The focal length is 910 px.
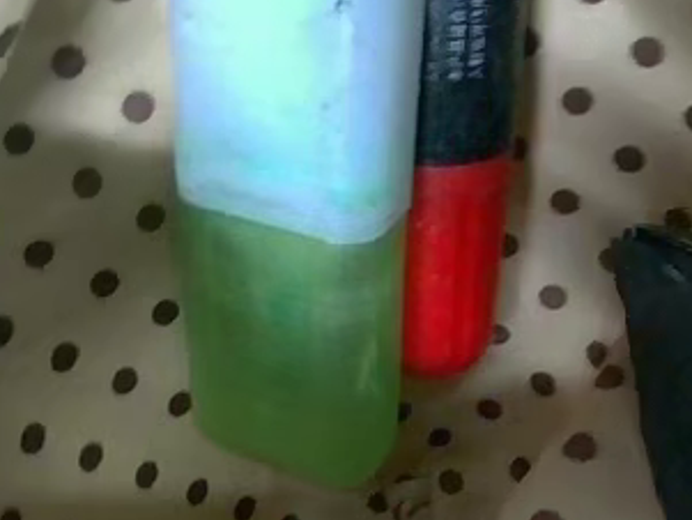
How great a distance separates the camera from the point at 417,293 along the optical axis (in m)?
0.11

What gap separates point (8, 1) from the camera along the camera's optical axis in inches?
2.69

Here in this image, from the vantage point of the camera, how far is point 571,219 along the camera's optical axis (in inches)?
4.50

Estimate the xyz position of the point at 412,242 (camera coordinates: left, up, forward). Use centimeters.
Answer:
(-0.7, 0.2, 10.7)

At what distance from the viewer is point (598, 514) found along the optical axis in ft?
0.35

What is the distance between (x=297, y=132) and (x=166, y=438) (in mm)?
51

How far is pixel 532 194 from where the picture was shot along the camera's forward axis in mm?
114

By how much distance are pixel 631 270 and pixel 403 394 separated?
37mm

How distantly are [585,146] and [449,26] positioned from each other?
0.03 metres

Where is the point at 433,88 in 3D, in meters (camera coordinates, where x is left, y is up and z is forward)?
(-0.009, 0.018, 0.099)

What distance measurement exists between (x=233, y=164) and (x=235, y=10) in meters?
0.02

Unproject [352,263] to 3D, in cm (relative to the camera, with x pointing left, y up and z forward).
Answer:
(-0.1, 0.0, 9.9)

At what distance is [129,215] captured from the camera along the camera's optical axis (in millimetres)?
113

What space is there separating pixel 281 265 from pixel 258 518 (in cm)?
4.5

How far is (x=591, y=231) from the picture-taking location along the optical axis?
114mm

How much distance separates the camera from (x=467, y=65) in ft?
0.31

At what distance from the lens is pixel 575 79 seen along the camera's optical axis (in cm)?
11.0

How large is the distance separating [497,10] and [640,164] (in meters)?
0.03
